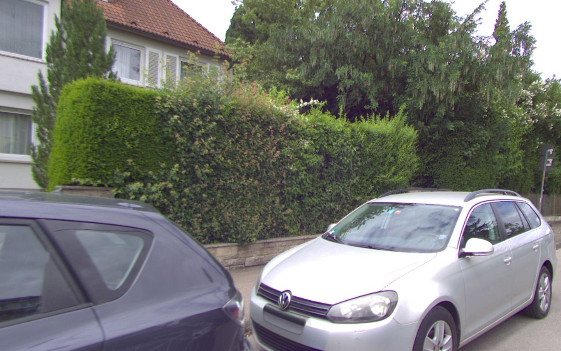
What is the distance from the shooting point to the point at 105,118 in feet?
16.2

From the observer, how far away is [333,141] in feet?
23.8

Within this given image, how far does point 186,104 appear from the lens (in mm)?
5588

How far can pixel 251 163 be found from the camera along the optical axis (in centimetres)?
625

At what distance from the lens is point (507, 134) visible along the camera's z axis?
38.3ft

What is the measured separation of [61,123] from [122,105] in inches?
33.4

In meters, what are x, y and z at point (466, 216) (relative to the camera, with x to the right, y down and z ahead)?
(1.71, 0.36, 3.46)

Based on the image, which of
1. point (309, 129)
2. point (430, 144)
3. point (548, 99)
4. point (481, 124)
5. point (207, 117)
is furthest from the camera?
point (548, 99)

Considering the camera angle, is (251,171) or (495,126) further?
(495,126)

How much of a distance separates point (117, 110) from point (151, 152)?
26.3 inches

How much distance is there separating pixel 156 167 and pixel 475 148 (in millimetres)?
8471

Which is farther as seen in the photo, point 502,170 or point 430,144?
point 502,170

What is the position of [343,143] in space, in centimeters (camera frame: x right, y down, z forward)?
(122, -60, 751)

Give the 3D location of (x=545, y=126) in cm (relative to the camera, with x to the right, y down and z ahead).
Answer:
(947, -169, 1339)

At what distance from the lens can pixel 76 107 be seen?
501 centimetres

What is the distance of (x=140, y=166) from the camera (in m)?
5.27

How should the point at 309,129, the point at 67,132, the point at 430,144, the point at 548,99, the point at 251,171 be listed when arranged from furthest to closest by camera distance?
the point at 548,99
the point at 430,144
the point at 309,129
the point at 251,171
the point at 67,132

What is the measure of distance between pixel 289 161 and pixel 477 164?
21.2 ft

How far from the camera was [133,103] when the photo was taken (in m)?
5.14

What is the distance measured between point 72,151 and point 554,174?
16.2m

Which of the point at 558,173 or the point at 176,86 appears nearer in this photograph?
the point at 176,86

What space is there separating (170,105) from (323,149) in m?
2.96

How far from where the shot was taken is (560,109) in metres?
12.5
